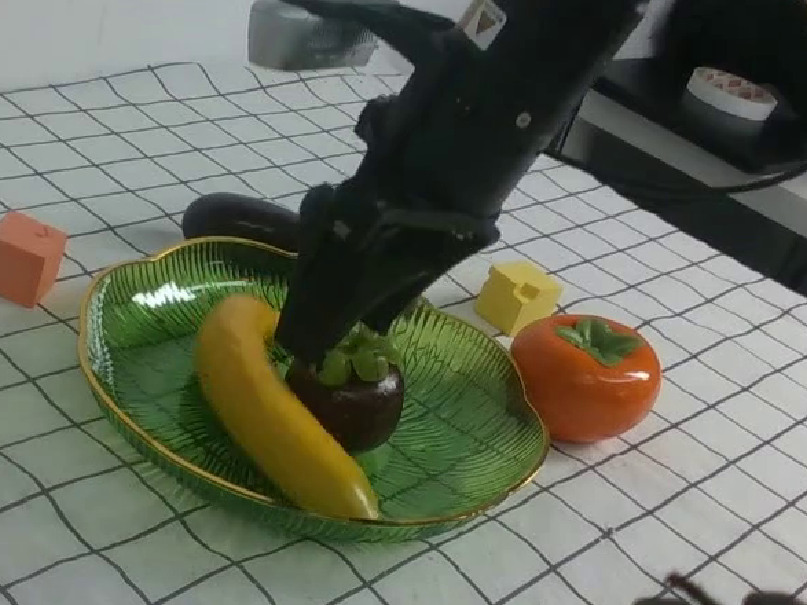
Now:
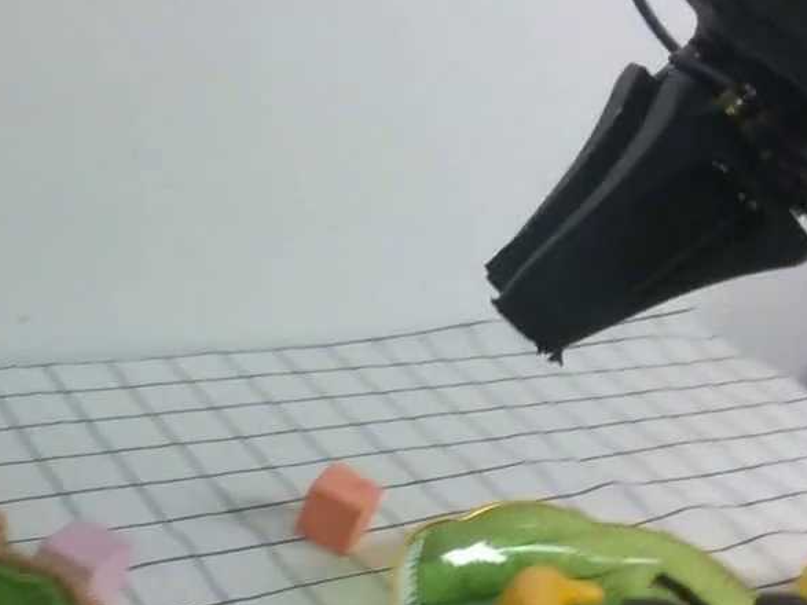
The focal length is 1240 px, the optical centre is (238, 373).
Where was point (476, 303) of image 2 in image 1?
[160, 47]
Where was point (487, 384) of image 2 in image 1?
[178, 127]
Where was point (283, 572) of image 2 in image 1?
out of view
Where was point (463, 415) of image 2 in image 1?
[155, 159]
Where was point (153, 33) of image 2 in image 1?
out of view
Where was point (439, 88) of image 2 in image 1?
out of view
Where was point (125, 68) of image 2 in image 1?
out of view
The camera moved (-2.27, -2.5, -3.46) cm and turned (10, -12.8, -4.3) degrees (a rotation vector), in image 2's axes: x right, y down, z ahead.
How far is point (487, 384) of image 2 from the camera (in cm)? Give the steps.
In image 1: (178, 127)
Lens distortion: small
Without the rotation = (178, 127) rotated by (-10, 12.8, 4.3) degrees = (467, 352)
Disparity in y = 352 − 384 = -32 px
Pixels from centre = 352 − 373 = -21 px
Depth = (focal length × move down − pixels from centre × move ahead) ÷ disparity = (1240 × (-2.5) − (-21) × (-3.46)) ÷ (-32) = (-3100 − 72.66) ÷ (-32) = -3172.66 ÷ (-32) = 99.1 cm
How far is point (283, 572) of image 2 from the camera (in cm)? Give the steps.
In image 1: out of view, so can't triangulate
Estimated depth ≈ 69.4 cm
